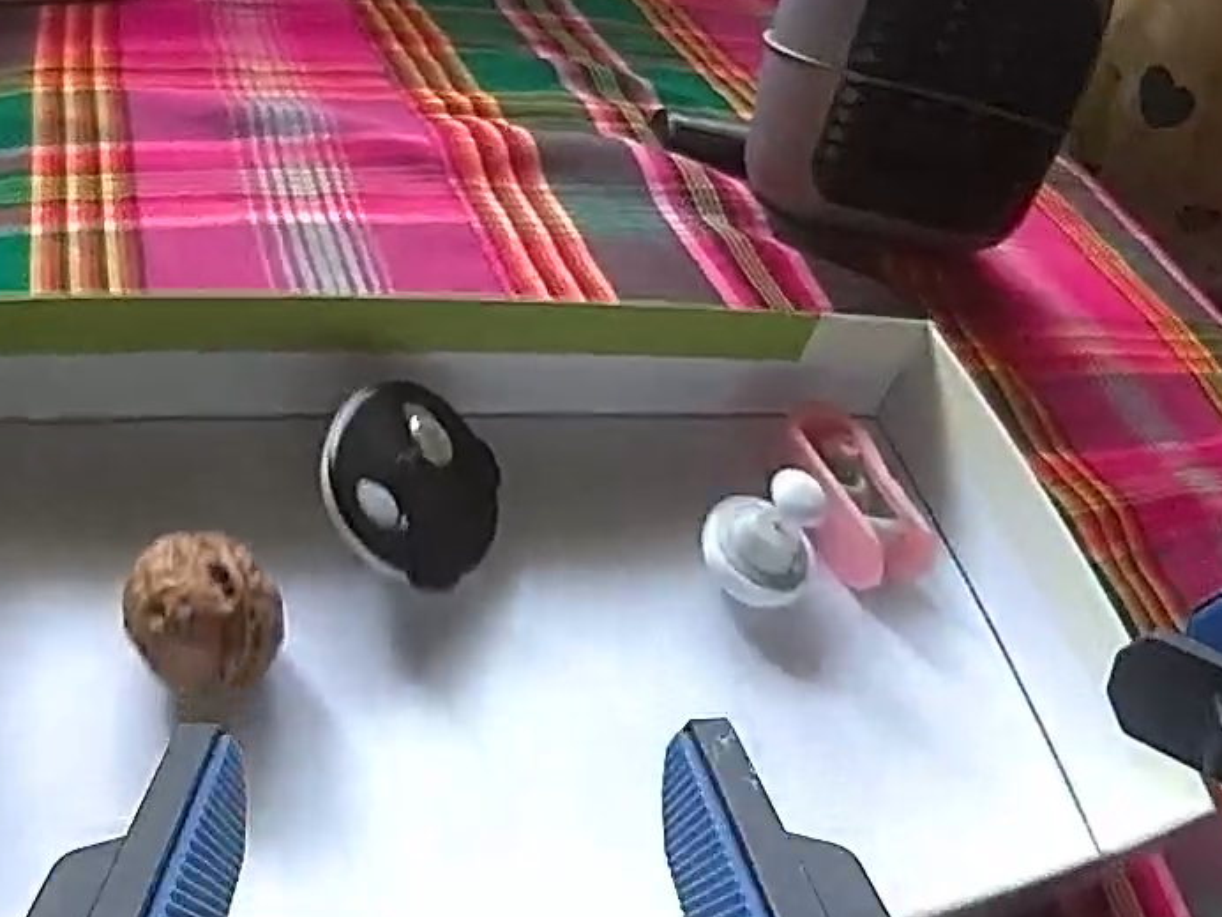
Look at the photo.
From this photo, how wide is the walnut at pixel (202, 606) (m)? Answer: Just about 0.028 m.
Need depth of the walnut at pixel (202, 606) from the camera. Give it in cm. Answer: The depth is 17.7 cm.
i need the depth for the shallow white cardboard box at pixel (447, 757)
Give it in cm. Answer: Roughly 19.4 cm from the viewpoint.
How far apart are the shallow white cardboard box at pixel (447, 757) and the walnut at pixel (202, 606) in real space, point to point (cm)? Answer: Around 5.3 cm.
